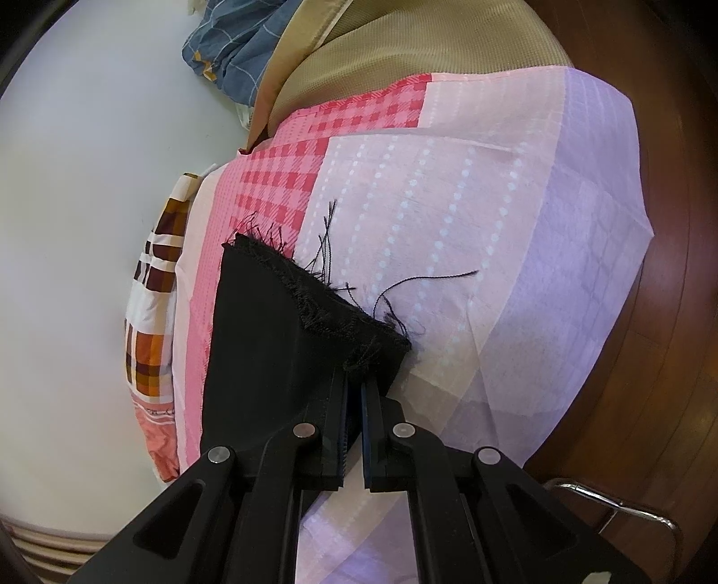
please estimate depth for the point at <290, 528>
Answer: around 4.1cm
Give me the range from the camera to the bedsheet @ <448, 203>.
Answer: around 10.5cm
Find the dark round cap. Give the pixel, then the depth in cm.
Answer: no dark round cap in view
